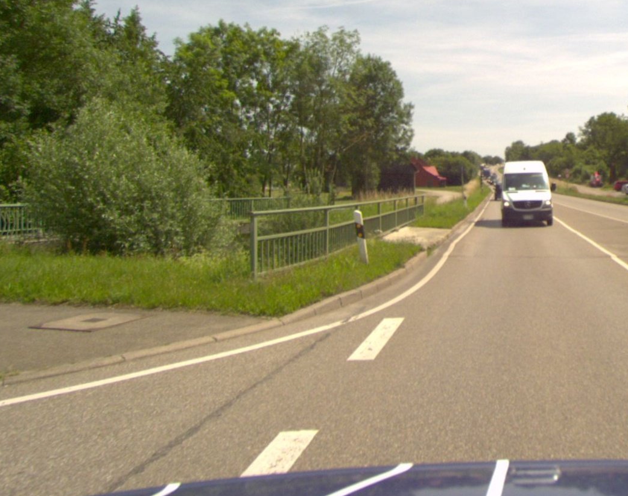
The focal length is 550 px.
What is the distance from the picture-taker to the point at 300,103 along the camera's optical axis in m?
42.8

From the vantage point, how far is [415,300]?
8148mm

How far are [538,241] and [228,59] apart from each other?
2726 centimetres

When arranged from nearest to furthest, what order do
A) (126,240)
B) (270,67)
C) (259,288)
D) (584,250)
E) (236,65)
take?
(259,288) < (584,250) < (126,240) < (236,65) < (270,67)

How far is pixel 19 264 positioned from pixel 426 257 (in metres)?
6.93

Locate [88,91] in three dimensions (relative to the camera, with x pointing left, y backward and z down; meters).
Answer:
(8.39, -25.88, -6.43)

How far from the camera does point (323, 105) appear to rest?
37.1m

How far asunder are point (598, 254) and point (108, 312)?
9255mm

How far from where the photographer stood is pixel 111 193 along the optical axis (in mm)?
13601

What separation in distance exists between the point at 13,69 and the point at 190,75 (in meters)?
9.87

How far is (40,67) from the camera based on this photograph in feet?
91.5

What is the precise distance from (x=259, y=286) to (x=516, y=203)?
48.6 ft

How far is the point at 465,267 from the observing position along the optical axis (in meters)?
10.8

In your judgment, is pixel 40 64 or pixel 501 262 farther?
pixel 40 64

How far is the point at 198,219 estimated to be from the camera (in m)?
14.0

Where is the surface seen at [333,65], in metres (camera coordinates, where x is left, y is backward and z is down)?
(-1.35, -35.54, -11.55)

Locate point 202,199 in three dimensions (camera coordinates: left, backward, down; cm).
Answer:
(241, -1490, -123)

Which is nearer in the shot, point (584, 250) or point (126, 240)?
point (584, 250)

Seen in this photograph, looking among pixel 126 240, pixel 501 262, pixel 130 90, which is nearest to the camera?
pixel 501 262

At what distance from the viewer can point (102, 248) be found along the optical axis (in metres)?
13.6

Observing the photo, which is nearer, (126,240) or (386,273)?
(386,273)

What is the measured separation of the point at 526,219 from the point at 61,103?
62.3 feet

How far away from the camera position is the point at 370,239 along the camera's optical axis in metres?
13.3
